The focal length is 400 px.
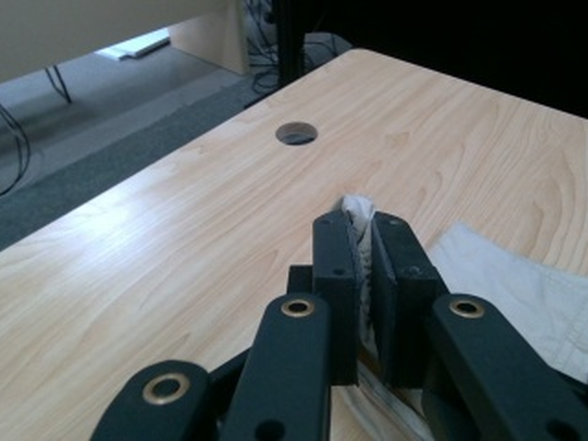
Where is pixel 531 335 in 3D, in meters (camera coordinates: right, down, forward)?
(0.165, 0.079, 0.263)

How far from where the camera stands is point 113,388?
268mm

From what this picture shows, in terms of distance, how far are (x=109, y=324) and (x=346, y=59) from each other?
1.608 feet

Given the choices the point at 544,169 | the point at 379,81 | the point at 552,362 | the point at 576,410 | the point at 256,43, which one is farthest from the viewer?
the point at 256,43

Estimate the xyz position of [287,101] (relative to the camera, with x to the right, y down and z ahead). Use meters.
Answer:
(-0.007, -0.154, 0.520)

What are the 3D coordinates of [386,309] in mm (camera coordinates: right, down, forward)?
(20, 19, 83)

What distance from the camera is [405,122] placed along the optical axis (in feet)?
1.57

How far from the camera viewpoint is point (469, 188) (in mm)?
391

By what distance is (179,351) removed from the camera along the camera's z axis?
0.28 metres

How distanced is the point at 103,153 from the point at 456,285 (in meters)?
1.55

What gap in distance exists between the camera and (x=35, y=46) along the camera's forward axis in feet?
4.22

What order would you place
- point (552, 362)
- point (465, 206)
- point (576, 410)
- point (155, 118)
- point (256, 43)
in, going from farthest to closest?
point (256, 43) > point (155, 118) > point (465, 206) > point (552, 362) > point (576, 410)

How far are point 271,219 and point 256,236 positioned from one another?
23 mm

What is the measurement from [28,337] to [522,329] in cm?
35.0

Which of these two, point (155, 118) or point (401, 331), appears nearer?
point (401, 331)

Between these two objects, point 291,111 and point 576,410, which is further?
point 291,111

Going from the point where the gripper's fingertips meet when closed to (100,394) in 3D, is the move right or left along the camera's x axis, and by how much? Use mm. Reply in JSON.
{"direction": "left", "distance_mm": 143}

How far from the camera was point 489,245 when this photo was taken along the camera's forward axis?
1.001 ft

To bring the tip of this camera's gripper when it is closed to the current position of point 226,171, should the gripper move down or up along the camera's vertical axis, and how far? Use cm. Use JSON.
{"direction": "up", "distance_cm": 5.9}

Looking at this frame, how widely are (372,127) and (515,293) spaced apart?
0.26m

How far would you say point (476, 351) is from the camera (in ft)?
0.19

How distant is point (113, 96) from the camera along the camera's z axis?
186.5cm

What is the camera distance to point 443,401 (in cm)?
7.2

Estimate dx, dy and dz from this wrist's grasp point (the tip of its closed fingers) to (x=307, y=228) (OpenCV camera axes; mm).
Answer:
(-4, 0, 249)

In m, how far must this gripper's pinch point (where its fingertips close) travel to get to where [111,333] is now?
0.25

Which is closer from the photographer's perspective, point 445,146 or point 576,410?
point 576,410

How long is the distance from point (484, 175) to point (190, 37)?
80.84 inches
